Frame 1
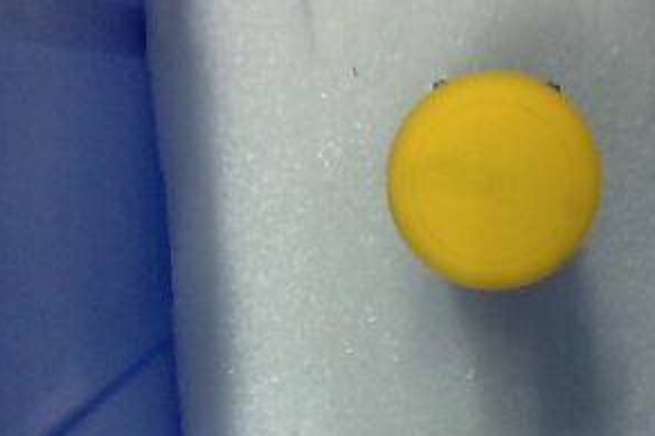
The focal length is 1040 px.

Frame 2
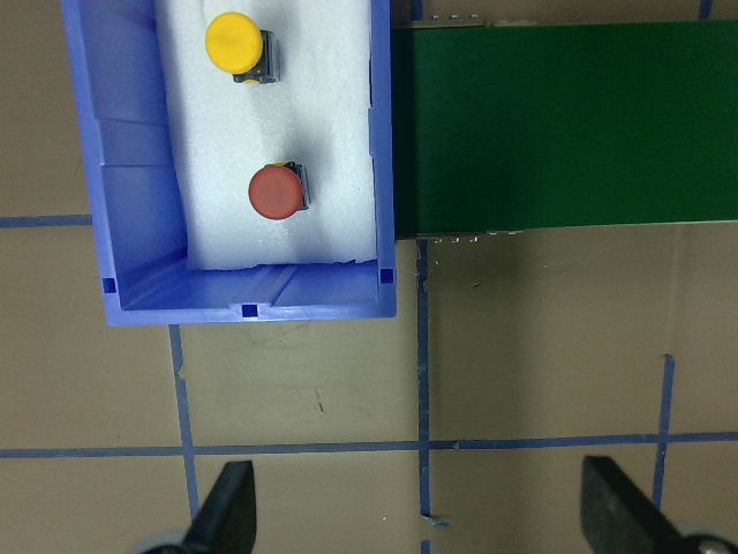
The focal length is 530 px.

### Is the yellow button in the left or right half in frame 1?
Right

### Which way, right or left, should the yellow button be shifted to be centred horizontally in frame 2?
Right

